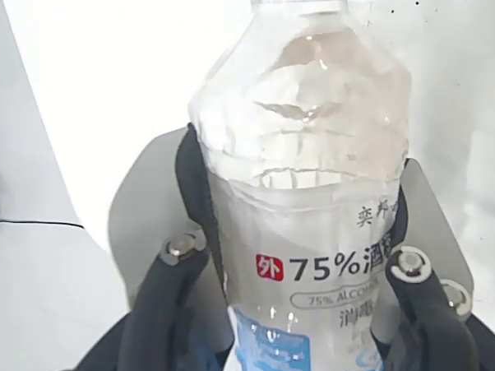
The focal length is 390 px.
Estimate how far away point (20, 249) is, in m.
1.652
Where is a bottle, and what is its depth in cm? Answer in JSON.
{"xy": [299, 118], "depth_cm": 8.9}
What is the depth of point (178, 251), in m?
0.091
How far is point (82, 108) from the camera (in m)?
0.274
